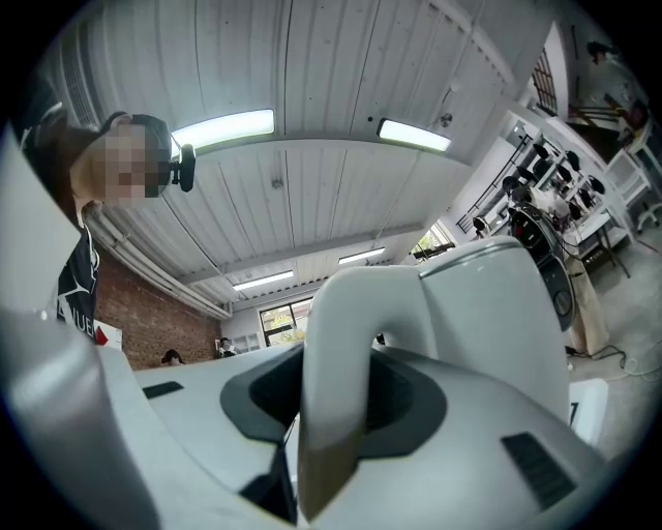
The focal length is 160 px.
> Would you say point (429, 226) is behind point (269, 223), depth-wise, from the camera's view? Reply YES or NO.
YES
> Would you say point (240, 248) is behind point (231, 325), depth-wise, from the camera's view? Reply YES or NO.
NO
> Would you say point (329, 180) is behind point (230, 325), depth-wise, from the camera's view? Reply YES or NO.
NO
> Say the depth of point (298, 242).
2.88m
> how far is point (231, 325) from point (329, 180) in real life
4.32m
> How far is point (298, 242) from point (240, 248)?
1.04m
